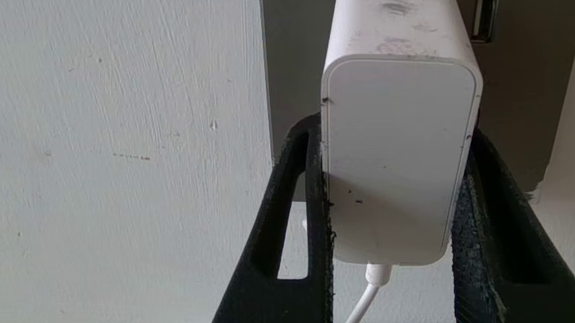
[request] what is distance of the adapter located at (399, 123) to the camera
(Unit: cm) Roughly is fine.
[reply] 10 centimeters
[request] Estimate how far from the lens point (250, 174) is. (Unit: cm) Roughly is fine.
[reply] 18 centimeters
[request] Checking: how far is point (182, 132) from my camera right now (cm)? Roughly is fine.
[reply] 17 centimeters
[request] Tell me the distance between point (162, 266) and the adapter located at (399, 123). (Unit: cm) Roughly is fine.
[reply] 14 centimeters
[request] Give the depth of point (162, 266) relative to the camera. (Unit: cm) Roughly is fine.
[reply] 20 centimeters
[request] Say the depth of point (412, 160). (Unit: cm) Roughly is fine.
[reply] 10 centimeters
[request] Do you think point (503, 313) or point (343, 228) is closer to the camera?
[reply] point (503, 313)
